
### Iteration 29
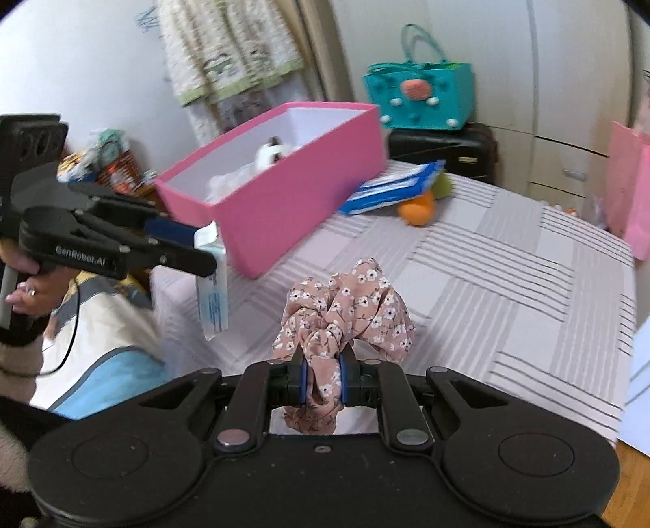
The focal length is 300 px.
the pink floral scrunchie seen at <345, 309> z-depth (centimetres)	14

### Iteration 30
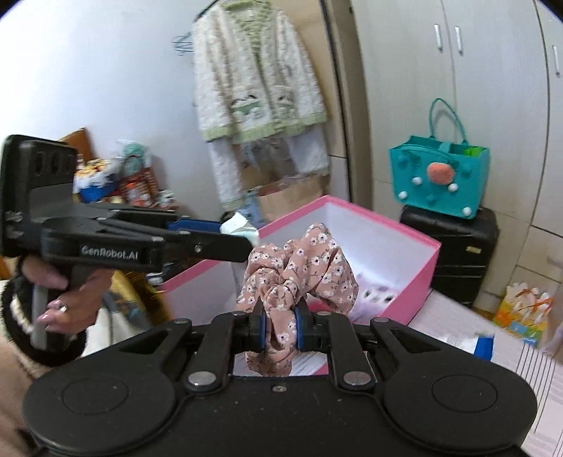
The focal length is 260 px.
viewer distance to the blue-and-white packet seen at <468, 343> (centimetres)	22
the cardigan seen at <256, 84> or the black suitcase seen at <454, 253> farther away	cardigan
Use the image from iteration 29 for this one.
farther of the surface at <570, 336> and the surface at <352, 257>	surface at <352, 257>
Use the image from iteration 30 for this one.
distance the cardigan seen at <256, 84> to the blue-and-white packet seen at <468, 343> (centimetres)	107
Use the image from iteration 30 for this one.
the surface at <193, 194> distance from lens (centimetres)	162
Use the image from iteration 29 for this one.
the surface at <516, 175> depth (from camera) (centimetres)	91
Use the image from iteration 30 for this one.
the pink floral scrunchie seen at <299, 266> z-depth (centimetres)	14
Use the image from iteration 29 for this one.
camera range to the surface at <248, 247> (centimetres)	33
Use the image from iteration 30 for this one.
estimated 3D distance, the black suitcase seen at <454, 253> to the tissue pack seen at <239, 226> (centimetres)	79
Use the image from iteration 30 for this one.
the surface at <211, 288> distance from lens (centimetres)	35
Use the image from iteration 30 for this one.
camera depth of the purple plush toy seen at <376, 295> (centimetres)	32
